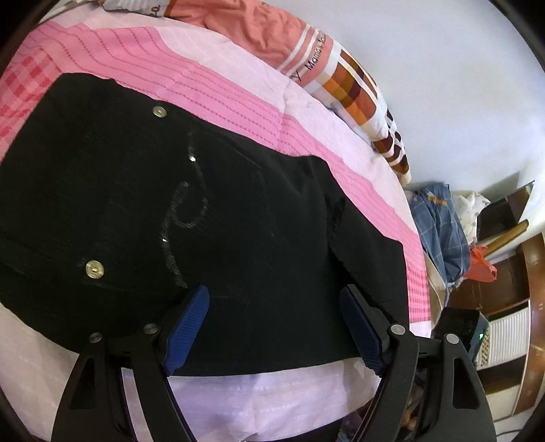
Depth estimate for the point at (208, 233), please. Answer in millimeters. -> approx. 138 millimeters
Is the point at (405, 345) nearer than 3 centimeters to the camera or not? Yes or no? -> no
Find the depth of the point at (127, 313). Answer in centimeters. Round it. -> approx. 9 centimeters
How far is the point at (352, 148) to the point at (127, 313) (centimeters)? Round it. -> approx. 49 centimeters
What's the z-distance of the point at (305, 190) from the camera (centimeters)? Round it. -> approx. 22 centimeters
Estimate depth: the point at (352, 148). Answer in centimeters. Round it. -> approx. 43 centimeters
